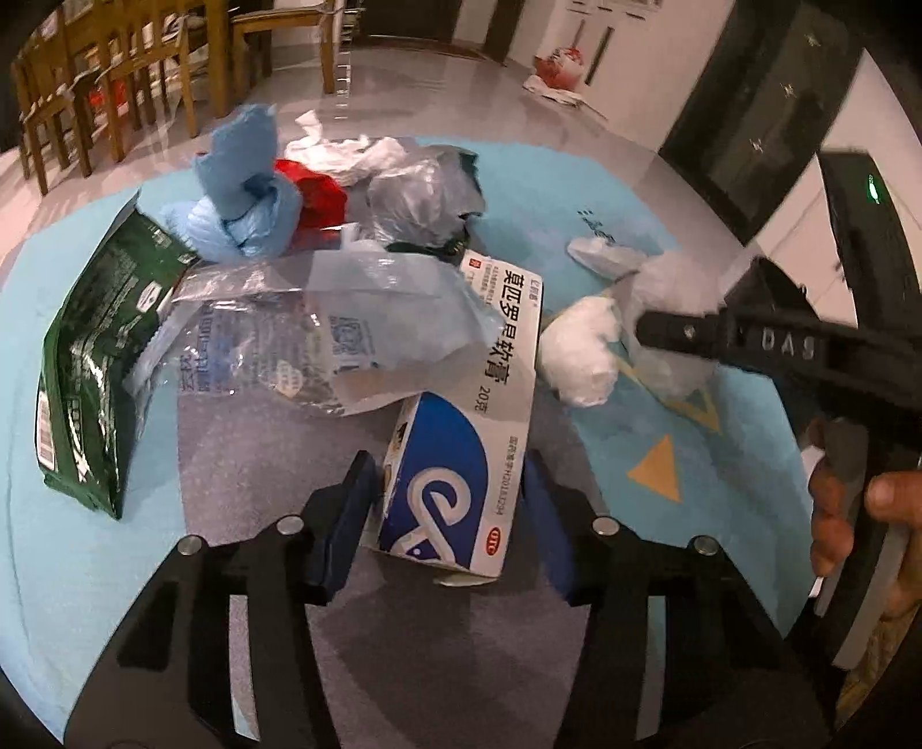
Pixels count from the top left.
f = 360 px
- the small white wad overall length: 5 centimeters.
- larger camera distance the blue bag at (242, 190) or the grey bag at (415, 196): The grey bag.
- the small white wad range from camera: 13 centimeters.
